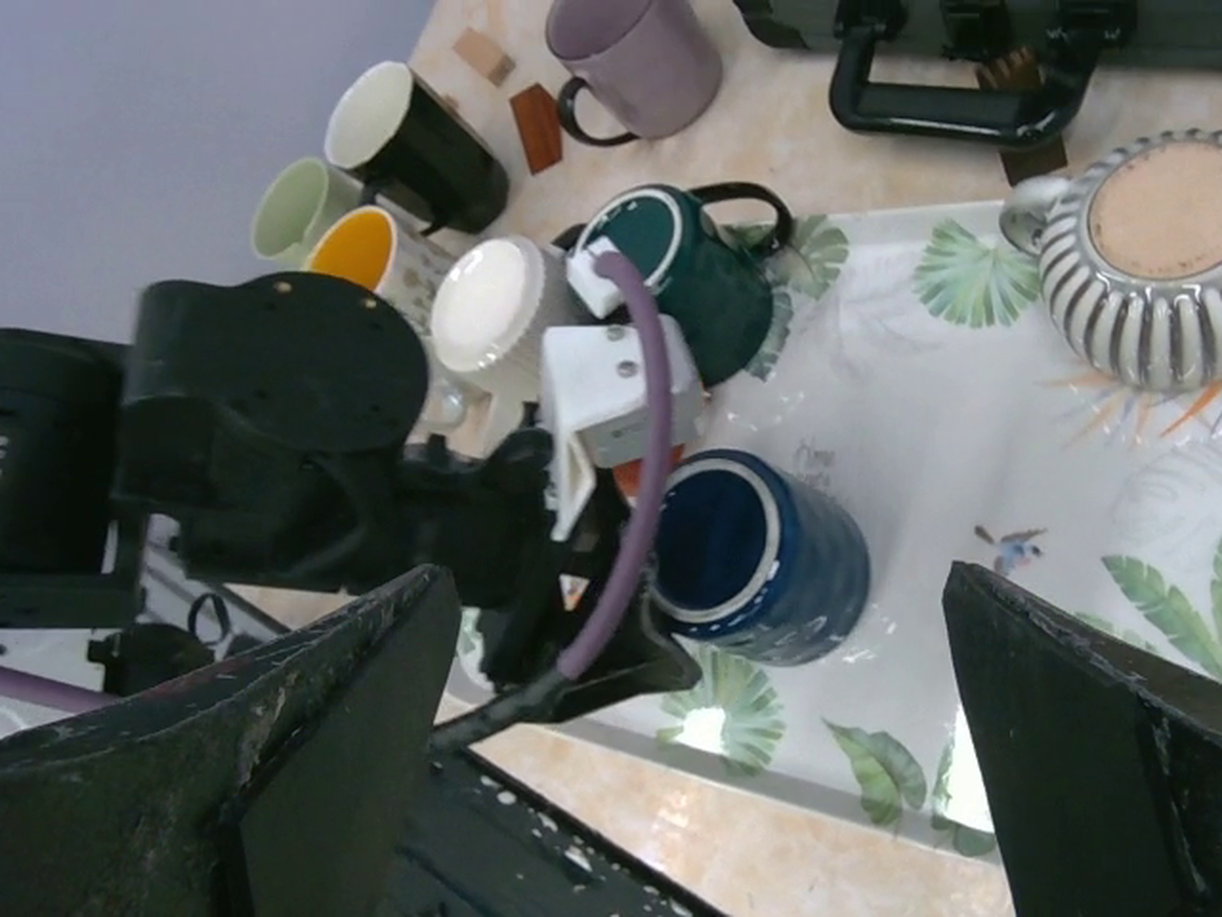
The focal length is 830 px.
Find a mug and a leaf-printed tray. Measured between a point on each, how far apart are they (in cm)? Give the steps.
Mug: pixel (1173, 239), depth ~ 30.5 cm
Leaf-printed tray: pixel (913, 396), depth ~ 41.8 cm
Offset in the image plane ~ 8.6 cm
Depth offset = 41.8 - 30.5 = 11.3 cm
Distance = sqrt(offset in the image plane**2 + depth offset**2) = sqrt(8.6**2 + 11.3**2) = 14.2 cm
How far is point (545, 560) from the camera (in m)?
0.284
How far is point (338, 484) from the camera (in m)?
0.221
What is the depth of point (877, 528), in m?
0.405
